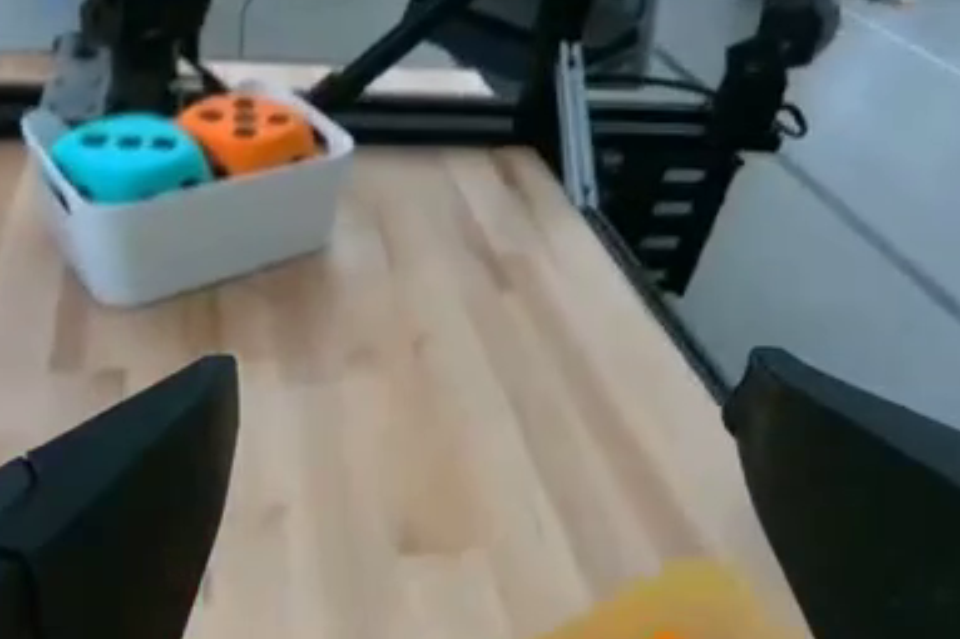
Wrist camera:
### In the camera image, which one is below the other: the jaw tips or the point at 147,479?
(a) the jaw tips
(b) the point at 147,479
b

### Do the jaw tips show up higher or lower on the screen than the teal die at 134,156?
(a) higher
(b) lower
b

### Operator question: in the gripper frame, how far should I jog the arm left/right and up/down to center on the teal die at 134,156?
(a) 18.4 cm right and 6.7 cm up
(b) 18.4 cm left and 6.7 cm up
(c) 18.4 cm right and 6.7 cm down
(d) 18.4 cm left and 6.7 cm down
d

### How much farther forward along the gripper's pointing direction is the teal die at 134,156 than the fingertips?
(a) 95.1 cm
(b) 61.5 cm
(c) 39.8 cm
c

